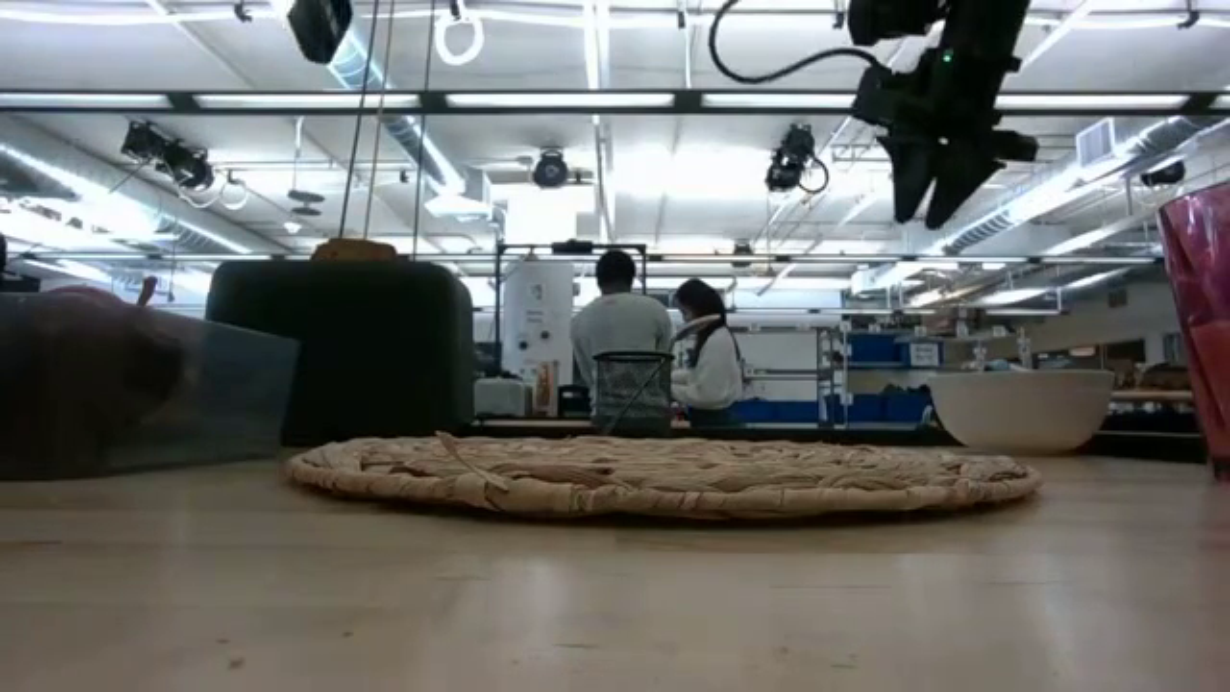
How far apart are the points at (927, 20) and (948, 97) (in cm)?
7.7
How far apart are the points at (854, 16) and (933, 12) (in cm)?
6.2
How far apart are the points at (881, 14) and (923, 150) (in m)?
0.128
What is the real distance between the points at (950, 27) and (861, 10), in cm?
7.4
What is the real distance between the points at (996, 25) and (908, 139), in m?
0.103
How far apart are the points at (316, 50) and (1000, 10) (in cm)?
50.9
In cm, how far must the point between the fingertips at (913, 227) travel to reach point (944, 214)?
2.8
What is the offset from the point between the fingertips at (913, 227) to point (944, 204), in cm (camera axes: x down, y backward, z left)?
-2.0, 0.2, -2.6
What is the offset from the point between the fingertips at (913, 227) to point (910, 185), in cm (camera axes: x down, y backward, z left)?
-2.9, 3.2, 1.9
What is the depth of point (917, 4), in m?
0.511
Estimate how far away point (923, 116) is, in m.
0.476
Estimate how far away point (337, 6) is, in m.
0.462
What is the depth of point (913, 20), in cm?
52.0
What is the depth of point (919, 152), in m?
0.509
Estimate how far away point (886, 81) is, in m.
0.547
